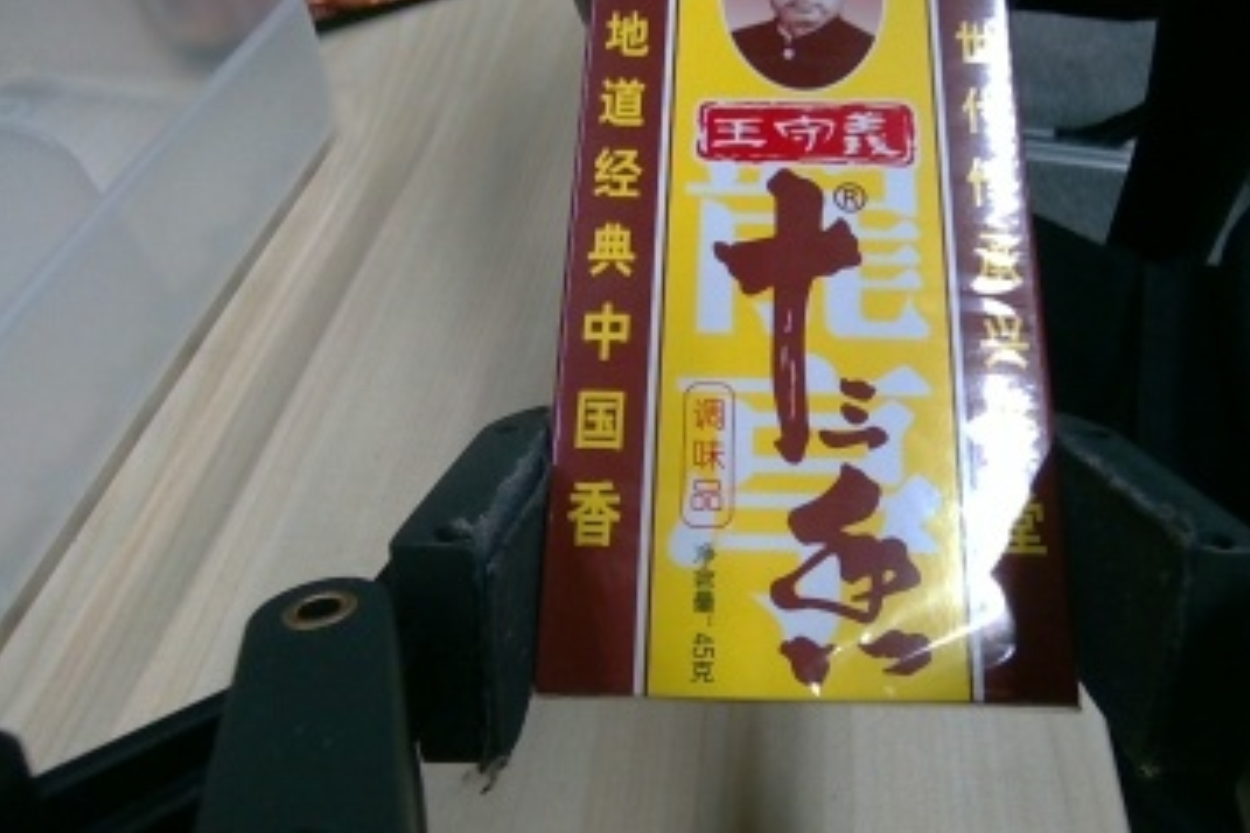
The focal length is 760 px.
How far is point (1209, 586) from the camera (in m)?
0.062
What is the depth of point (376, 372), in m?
0.201
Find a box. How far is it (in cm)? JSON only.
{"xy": [803, 551], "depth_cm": 7.6}
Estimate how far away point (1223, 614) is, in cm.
6.2
